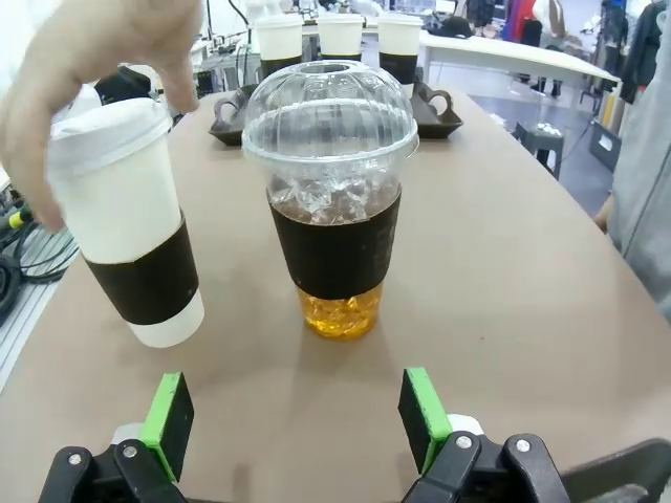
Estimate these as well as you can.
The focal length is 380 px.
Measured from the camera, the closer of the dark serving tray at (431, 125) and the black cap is the dark serving tray.
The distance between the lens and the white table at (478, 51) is 155.0 centimeters.
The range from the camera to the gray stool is 189.9 centimeters.
